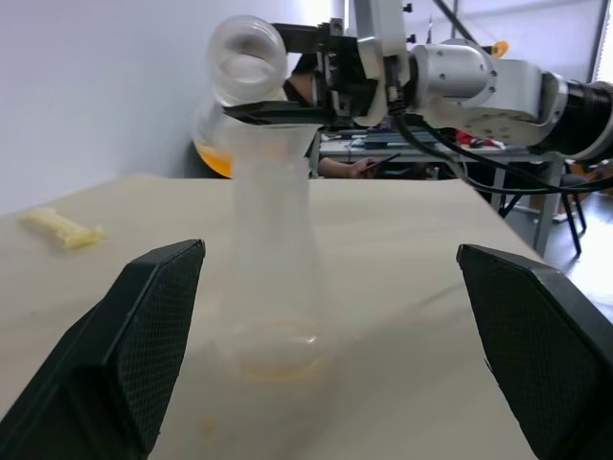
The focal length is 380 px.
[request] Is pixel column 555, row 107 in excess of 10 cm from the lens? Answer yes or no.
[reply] yes
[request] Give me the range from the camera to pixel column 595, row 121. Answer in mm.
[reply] 295 mm, roughly.
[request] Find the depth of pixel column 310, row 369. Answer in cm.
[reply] It's roughly 23.5 cm from the lens.
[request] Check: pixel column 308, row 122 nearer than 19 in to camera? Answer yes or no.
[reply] yes
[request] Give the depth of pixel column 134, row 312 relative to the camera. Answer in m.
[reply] Approximately 0.063 m.
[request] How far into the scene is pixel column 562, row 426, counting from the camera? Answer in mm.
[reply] Maybe 63 mm.
